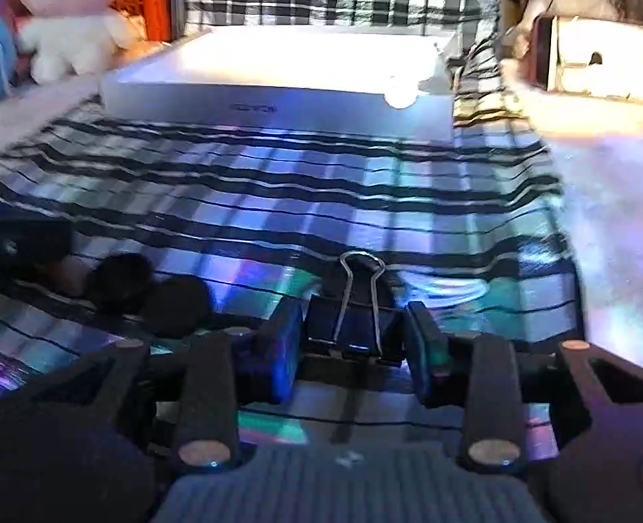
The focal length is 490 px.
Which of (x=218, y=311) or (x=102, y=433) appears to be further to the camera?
(x=218, y=311)

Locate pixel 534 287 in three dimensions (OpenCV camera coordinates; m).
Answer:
(0.094, 0.014, 0.208)

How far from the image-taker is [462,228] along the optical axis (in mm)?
255

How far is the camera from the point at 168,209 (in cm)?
27.7

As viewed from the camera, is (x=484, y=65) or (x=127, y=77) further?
(x=484, y=65)

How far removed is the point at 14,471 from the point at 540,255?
22.1cm

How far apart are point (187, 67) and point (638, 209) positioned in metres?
0.46

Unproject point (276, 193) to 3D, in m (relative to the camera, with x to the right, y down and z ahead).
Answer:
(-0.026, -0.040, 0.287)

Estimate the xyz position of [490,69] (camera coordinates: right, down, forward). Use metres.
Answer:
(0.172, -0.193, 0.458)

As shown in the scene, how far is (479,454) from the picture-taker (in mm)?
60

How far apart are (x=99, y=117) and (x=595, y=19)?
483mm

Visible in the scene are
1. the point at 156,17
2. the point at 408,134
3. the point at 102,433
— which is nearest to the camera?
the point at 102,433

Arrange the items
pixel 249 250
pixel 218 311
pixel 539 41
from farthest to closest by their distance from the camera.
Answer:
pixel 539 41, pixel 249 250, pixel 218 311

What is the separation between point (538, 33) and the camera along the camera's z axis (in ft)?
1.33

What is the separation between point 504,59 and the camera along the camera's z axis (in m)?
0.47

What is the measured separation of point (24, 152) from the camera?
354mm

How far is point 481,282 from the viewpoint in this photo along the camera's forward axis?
213 millimetres

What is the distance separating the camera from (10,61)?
0.50m

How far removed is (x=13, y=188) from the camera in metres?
0.31

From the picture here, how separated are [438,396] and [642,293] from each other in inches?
6.51

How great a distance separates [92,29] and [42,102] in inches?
5.56

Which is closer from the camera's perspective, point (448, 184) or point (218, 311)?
point (218, 311)

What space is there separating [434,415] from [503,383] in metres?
0.10
